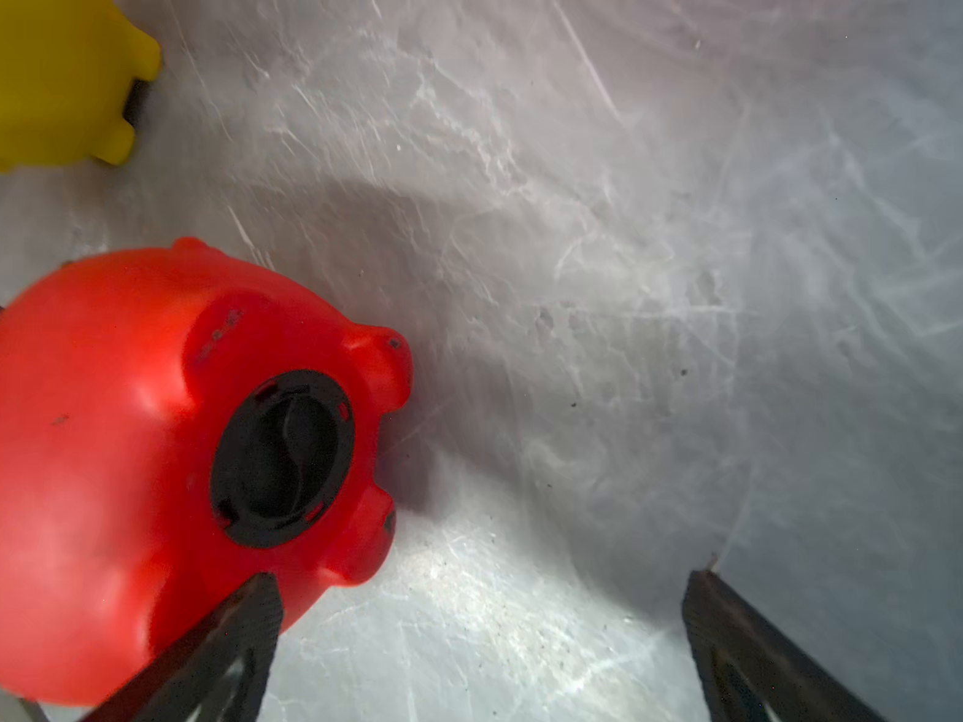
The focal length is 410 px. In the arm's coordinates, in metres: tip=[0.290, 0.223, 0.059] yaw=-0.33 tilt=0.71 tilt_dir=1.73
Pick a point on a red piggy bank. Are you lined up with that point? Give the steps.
Red piggy bank: pixel (173, 397)
Spot straight below the gripper: (537, 543)
Offset right in the picture ~ -0.050 m
Offset up in the picture ~ 0.041 m
Picture right, in the arm's axes = (cos(yaw), sin(yaw)) = (cos(-0.33), sin(-0.33)) = (0.946, -0.324)
Picture up, in the arm's axes = (-sin(yaw), cos(yaw)) = (0.324, 0.946)
Move = offset right * picture right + offset up * picture up = -0.050 * (0.946, -0.324) + 0.041 * (0.324, 0.946) = (-0.034, 0.055) m
Goal = tip + move = (0.290, 0.223) + (-0.034, 0.055) = (0.256, 0.278) m
Distance to move = sqrt((-0.034)**2 + 0.055**2) = 0.065 m
Lined up (within 0.02 m)? 0.065 >= 0.02, so no
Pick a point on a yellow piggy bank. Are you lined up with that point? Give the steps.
Yellow piggy bank: pixel (22, 72)
Spot straight below the gripper: (537, 543)
Offset right in the picture ~ -0.237 m
Offset up in the picture ~ 0.192 m
Picture right, in the arm's axes = (cos(yaw), sin(yaw)) = (cos(-0.33), sin(-0.33)) = (0.946, -0.324)
Picture up, in the arm's axes = (-sin(yaw), cos(yaw)) = (0.324, 0.946)
Move = offset right * picture right + offset up * picture up = -0.237 * (0.946, -0.324) + 0.192 * (0.324, 0.946) = (-0.162, 0.258) m
Goal = tip + move = (0.290, 0.223) + (-0.162, 0.258) = (0.128, 0.481) m
Distance to move = sqrt((-0.162)**2 + 0.258**2) = 0.305 m
Lined up (within 0.02 m)? 0.305 >= 0.02, so no
